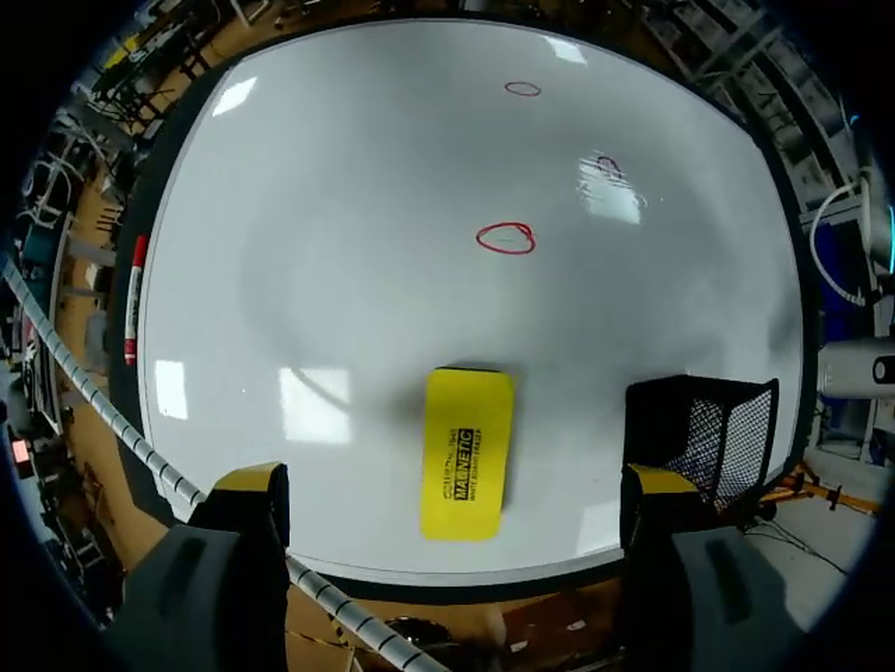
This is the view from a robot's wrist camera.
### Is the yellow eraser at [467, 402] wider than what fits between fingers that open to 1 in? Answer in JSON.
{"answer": true}

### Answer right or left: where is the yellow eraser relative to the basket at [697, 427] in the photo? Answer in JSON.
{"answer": "left"}

